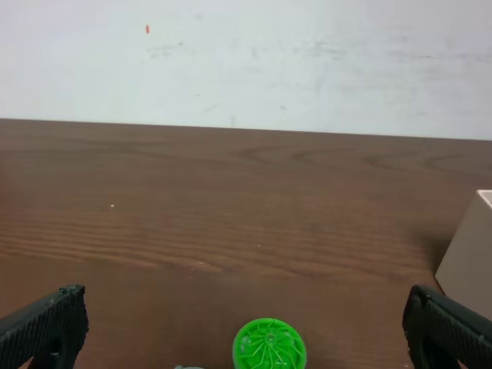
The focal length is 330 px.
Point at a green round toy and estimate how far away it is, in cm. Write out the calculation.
Position in the image: (270, 346)
Opposite edges: (234, 343), (302, 343)
Size in pixels = 302 - 234 = 68 px
Real size ≈ 4.9 cm
Depth = focal length × real size / size in pixels = 330 × 4.9 / 68 = 23.8 cm
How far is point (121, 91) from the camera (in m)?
0.58
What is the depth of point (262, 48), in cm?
52.7
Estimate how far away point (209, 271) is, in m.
0.32
